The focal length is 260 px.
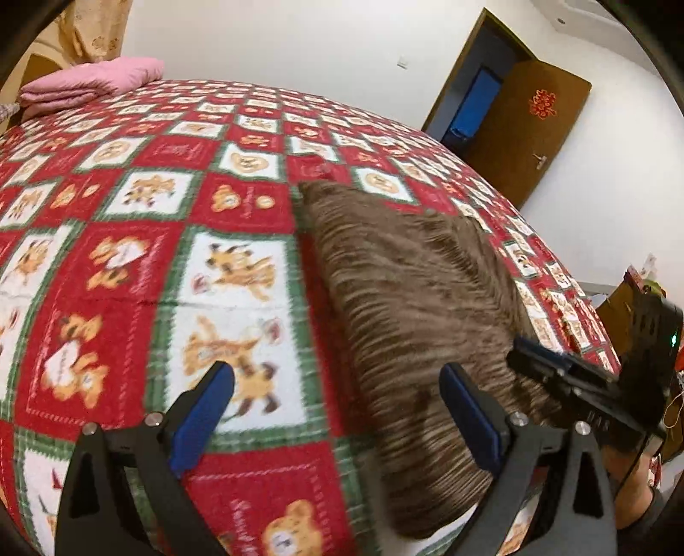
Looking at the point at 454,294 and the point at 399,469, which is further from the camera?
the point at 454,294

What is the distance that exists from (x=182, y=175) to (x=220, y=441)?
25.5cm

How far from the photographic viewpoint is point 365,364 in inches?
5.22

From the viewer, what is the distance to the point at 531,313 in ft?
0.936

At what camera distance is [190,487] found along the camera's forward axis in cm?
8.0

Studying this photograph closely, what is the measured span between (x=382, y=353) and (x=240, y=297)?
95 mm

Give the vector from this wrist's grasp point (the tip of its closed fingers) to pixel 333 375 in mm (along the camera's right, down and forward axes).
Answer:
(-1, 16, 20)

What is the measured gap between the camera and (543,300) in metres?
0.327

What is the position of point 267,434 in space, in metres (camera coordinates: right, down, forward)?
(-0.034, 0.072, 0.113)

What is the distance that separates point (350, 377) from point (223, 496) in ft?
0.331

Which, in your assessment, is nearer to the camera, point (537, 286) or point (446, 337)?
point (446, 337)

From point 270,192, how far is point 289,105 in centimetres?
53.4

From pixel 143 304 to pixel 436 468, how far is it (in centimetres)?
18.9

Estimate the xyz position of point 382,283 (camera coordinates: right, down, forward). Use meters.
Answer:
(0.030, -0.004, 0.161)

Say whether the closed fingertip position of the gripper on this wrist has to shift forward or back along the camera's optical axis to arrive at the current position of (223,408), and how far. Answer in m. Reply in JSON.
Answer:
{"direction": "back", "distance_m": 0.032}

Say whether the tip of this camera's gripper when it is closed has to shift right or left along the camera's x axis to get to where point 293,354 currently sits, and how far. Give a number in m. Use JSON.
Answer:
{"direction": "left", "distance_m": 0.025}

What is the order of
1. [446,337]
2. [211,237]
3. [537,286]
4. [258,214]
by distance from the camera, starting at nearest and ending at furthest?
[446,337] < [211,237] < [258,214] < [537,286]

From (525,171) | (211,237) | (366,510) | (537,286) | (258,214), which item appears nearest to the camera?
(366,510)

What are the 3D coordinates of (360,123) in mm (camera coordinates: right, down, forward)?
(77, -497, 661)

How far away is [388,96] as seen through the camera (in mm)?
1654

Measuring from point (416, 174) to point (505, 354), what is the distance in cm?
39.8

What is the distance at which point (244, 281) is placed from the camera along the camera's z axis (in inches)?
6.73

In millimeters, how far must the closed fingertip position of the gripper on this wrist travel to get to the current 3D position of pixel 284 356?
33

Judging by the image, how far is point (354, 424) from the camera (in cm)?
13.3

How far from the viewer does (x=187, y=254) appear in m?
0.166

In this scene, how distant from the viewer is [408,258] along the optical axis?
0.193 meters
